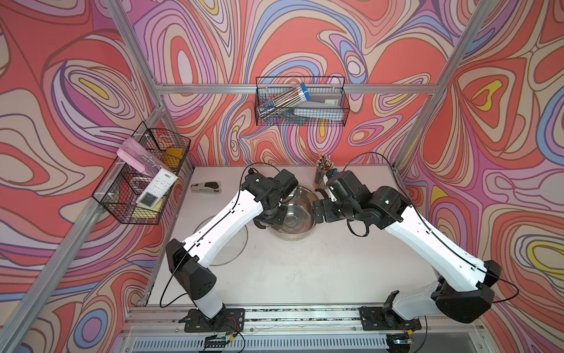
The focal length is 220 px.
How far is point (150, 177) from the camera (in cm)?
70.2
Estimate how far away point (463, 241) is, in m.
0.805
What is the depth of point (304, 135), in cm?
111.8
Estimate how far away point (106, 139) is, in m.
0.677
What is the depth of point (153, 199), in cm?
71.3
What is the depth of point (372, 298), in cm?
80.4
